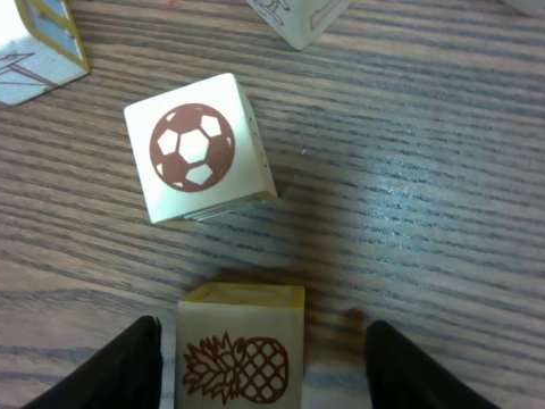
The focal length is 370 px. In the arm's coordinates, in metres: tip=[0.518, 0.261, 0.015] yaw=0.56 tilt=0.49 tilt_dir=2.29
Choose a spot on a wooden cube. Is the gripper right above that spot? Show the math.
Wooden cube: at (239, 369)
Going straight down, the gripper lands at: (271, 338)
Offset right in the image ≈ -0.006 m
Offset up in the image ≈ -0.003 m
Image right, in the arm's axes = (cos(yaw), sin(yaw)) = (cos(0.56), sin(0.56)) = (0.847, 0.531)
Image up, in the arm's axes = (-sin(yaw), cos(yaw)) = (-0.531, 0.847)
Move = offset right × image right + offset up × image up = -0.006 × (0.847, 0.531) + (-0.003) × (-0.531, 0.847) = (-0.003, -0.006) m
Goal = tip + move = (0.518, 0.261) + (-0.003, -0.006) = (0.515, 0.255) m
Length of the move = √((-0.003)² + (-0.006)²) = 0.007 m
Lined up (within 0.02 m)? 0.007 < 0.02, so yes
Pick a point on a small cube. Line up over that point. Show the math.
Small cube: at (203, 170)
Going straight down, the gripper lands at: (271, 338)
Offset right in the image ≈ -0.015 m
Offset up in the image ≈ 0.041 m
Image right, in the arm's axes = (cos(yaw), sin(yaw)) = (cos(0.56), sin(0.56)) = (0.847, 0.531)
Image up, in the arm's axes = (-sin(yaw), cos(yaw)) = (-0.531, 0.847)
Move = offset right × image right + offset up × image up = -0.015 × (0.847, 0.531) + 0.041 × (-0.531, 0.847) = (-0.034, 0.027) m
Goal = tip + move = (0.518, 0.261) + (-0.034, 0.027) = (0.484, 0.288) m
Length of the move = √((-0.034)² + 0.027²) = 0.043 m
Lined up to begin with (within 0.02 m)? 0.043 ≥ 0.02, so no
